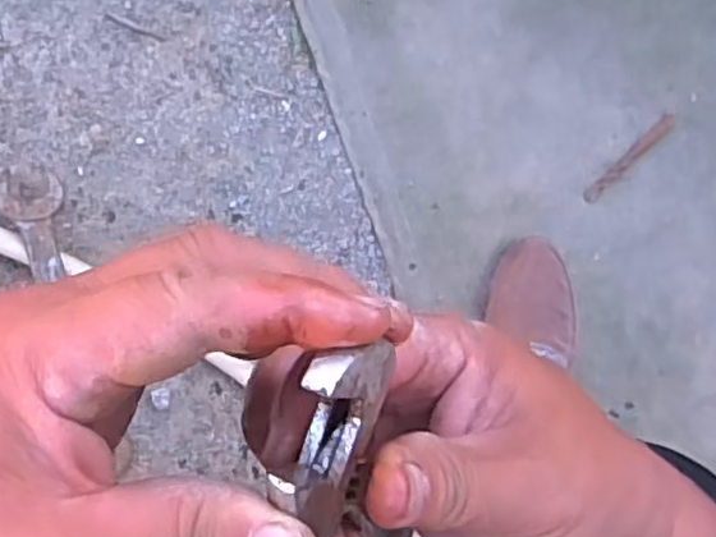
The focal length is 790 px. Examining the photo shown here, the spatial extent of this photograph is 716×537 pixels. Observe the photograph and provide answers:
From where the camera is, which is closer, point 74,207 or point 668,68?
point 74,207

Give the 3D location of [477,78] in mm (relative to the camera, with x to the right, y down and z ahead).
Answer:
(114, -186, 793)

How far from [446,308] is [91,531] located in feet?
2.040

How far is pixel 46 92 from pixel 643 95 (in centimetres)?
58.8

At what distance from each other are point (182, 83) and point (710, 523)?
0.585 metres

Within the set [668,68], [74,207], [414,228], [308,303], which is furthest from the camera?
[668,68]

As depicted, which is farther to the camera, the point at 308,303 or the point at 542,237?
the point at 542,237

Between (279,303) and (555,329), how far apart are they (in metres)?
0.646

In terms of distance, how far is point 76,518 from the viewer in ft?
0.549

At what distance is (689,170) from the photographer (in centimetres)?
88.0

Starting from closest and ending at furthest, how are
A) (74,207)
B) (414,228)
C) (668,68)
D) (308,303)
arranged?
(308,303), (74,207), (414,228), (668,68)

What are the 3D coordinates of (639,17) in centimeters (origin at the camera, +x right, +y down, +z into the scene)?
(28.2, -25.6, 84.1)

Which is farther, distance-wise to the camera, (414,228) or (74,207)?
(414,228)

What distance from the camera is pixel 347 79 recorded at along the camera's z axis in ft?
2.484

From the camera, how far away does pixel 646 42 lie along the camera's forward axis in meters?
0.846

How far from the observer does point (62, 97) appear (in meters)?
0.680

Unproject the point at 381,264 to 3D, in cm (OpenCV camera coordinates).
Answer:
(2.0, -0.5, 77.0)

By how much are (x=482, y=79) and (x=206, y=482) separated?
67.4cm

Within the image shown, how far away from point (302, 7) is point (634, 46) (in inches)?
13.54

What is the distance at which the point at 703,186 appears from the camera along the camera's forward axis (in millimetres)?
886

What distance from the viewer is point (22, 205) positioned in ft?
2.117

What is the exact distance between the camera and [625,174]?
856 millimetres

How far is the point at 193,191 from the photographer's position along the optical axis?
0.722 meters
